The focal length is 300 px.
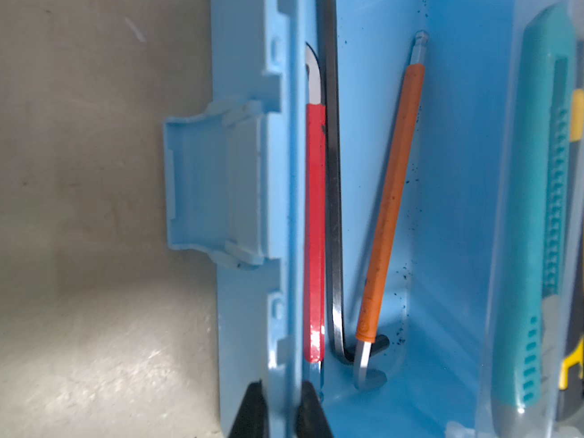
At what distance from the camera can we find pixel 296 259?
0.079 m

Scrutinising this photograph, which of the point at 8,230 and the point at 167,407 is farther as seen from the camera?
the point at 167,407

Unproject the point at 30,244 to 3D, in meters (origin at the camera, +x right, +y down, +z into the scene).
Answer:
(-0.094, 0.009, 0.103)

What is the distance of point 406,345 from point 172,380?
0.149m

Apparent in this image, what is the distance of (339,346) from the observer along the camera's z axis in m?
0.167

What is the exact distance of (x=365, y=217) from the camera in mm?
179

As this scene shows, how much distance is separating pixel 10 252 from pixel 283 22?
114 millimetres

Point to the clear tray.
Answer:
[494, 248]

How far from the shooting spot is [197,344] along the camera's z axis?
0.458 feet

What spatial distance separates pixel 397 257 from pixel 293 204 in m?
0.137

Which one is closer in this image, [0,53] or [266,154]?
[266,154]

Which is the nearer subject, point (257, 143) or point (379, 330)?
point (257, 143)

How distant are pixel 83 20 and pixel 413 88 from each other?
0.536ft

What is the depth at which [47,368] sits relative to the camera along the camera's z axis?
109mm

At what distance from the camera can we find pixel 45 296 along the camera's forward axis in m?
0.107

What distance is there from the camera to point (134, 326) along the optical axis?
0.124 m

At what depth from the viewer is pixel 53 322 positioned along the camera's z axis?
10.9cm

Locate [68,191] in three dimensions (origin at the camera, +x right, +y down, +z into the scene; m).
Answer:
(-0.083, -0.009, 0.108)
